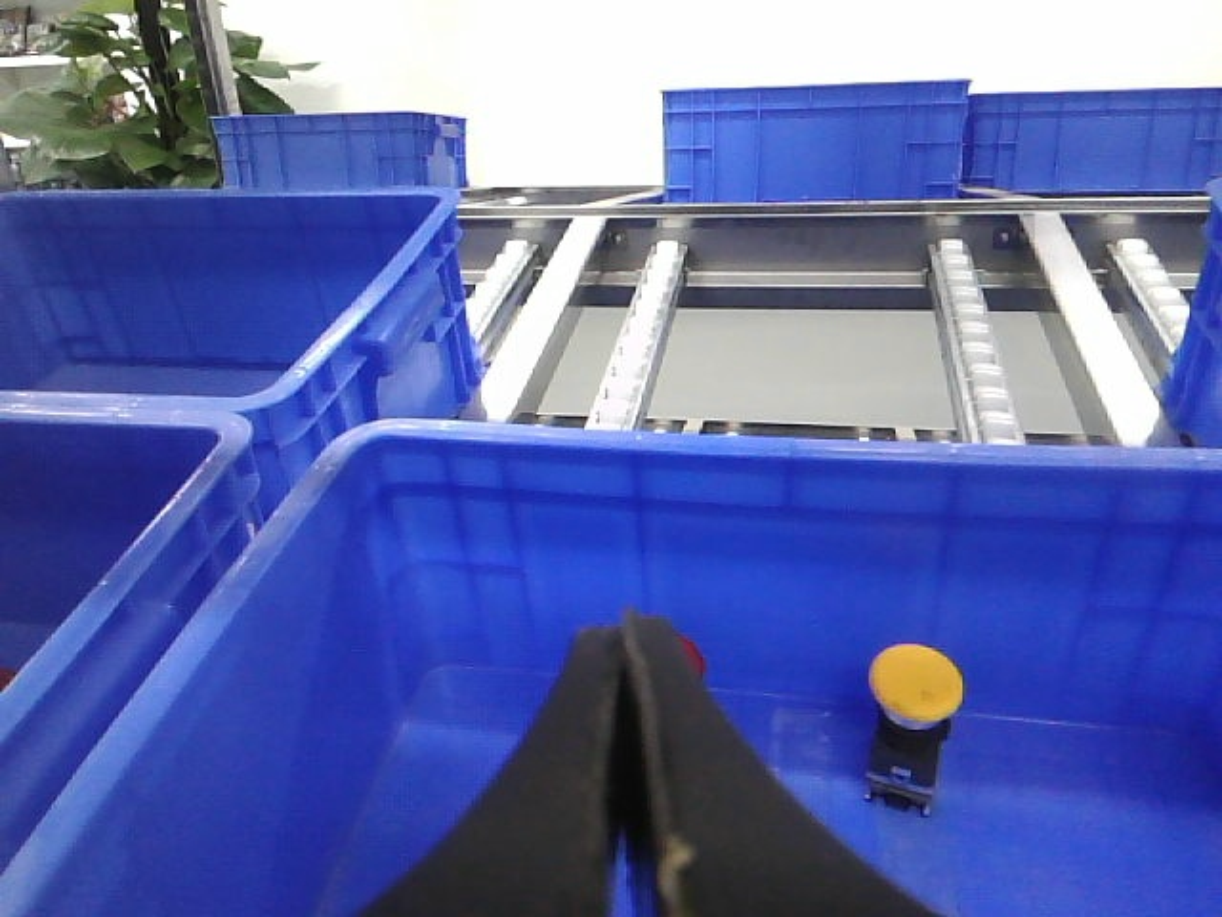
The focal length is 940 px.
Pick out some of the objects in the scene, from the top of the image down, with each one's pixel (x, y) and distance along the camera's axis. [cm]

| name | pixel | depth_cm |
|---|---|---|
| blue plastic bin | [902, 140] | 136.4 |
| blue plastic bin | [1121, 140] | 159.6 |
| blue plastic bin | [340, 149] | 184.0 |
| blue plastic bin | [314, 318] | 81.7 |
| blue plastic bin | [1192, 392] | 66.0 |
| blue plastic bin | [115, 528] | 52.3 |
| blue plastic bin | [386, 640] | 48.8 |

